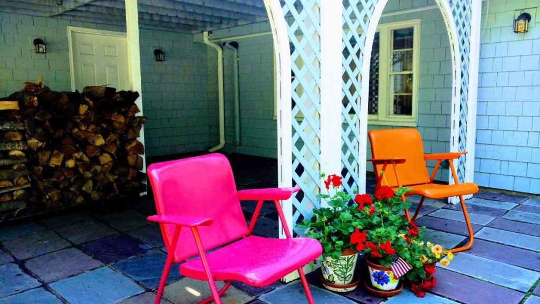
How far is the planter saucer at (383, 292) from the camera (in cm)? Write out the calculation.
Endpoints: (364, 285), (403, 288)
Real size ≈ 22.4 cm
Size in the image = √((403 - 364)² + (288 - 285)²) = 39 px
Focal length ≈ 410 px
Distance from the camera = focal length × real size / size in the image = 410 × 22.4 / 39 = 235.5 cm
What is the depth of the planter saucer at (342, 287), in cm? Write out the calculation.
Endpoints: (321, 282), (359, 281)
Real size ≈ 22.8 cm
Size in the image = √((359 - 321)² + (282 - 281)²) = 38 px
Distance from the camera = focal length × real size / size in the image = 410 × 22.8 / 38 = 246.0 cm
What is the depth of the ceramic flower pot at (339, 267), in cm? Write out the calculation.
Endpoints: (346, 249), (346, 291)
Real size ≈ 24.9 cm
Size in the image = 291 - 249 = 42 px
Distance from the camera = focal length × real size / size in the image = 410 × 24.9 / 42 = 243.1 cm
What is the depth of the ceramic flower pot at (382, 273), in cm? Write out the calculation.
Endpoints: (365, 257), (395, 289)
Real size ≈ 24.9 cm
Size in the image = √((395 - 365)² + (289 - 257)²) = 44 px
Distance from the camera = focal length × real size / size in the image = 410 × 24.9 / 44 = 232.0 cm
